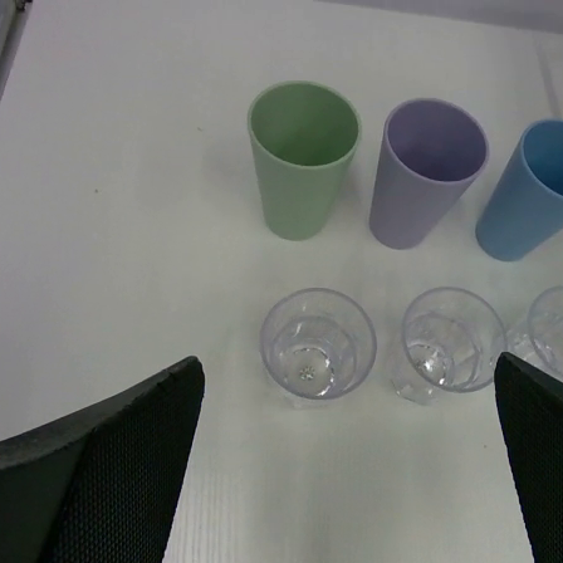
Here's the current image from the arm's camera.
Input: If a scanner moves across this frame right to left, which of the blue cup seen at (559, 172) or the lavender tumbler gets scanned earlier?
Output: the blue cup
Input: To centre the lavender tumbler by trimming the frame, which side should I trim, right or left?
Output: left
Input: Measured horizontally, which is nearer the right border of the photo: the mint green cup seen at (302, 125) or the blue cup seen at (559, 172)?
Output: the blue cup
